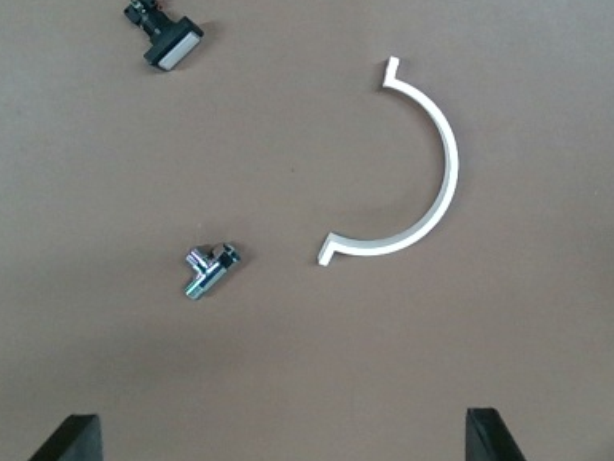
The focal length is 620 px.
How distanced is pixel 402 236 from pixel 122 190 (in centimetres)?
26.0

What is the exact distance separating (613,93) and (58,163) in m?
0.509

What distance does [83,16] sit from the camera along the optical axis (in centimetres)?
54.1

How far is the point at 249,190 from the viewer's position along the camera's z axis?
0.568m

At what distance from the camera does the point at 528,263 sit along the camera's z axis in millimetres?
575

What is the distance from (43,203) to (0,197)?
4.0 centimetres

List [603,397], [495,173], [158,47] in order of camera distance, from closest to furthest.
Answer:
[158,47] → [495,173] → [603,397]

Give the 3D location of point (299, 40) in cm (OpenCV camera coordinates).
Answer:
(-0.7, -16.9, 54.0)

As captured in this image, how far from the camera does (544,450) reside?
2.004 feet

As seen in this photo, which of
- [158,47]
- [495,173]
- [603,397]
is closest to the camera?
[158,47]

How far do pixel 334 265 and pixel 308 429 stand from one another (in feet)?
0.544

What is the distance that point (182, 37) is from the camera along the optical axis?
1.713 feet

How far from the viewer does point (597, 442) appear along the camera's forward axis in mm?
608

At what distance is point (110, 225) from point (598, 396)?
0.493m

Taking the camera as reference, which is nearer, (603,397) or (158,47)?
(158,47)

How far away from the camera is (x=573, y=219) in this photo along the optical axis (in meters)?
0.565

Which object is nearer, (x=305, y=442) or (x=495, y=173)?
(x=495, y=173)

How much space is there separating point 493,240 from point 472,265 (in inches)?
1.20

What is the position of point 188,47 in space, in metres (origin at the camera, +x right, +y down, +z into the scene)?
(-0.103, -0.160, 0.532)

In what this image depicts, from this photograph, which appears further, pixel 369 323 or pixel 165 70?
pixel 369 323

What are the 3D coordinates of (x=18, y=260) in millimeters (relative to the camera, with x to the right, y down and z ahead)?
(-270, 28, 587)

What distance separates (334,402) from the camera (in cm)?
60.6

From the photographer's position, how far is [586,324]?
58.5 centimetres
